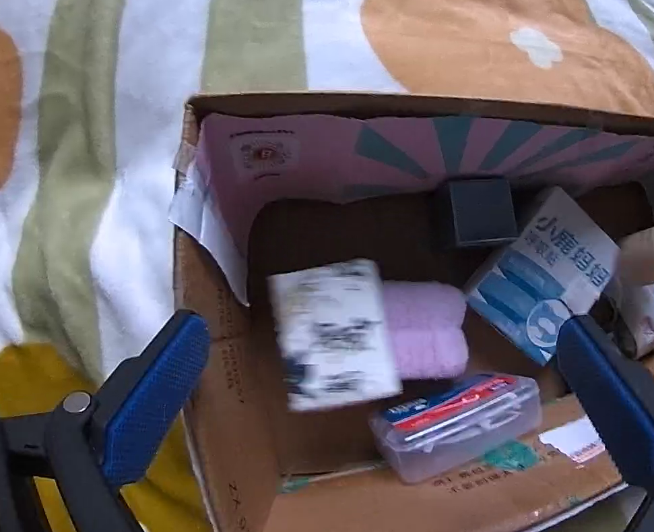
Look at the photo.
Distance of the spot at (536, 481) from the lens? 0.146 metres
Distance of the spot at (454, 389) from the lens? 0.212 metres
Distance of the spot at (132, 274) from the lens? 0.217 metres
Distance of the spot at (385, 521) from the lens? 0.145 metres
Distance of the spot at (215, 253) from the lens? 0.150 metres
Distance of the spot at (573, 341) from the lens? 0.097 metres
